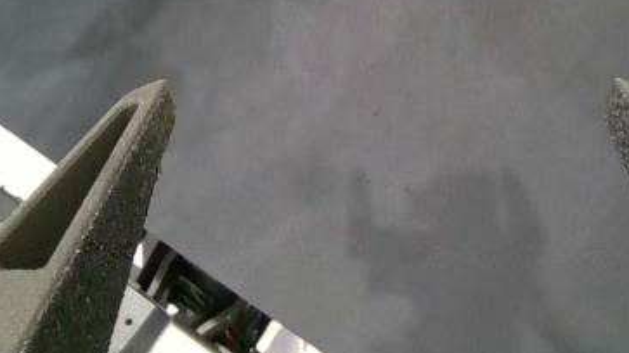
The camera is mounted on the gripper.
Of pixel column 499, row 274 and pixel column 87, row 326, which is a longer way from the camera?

Probably pixel column 499, row 274.

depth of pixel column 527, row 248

About 14.9 inches from the camera.

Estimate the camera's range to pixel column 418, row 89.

Maybe 15.4 inches.

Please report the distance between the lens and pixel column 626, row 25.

Depth: 13.9 inches.

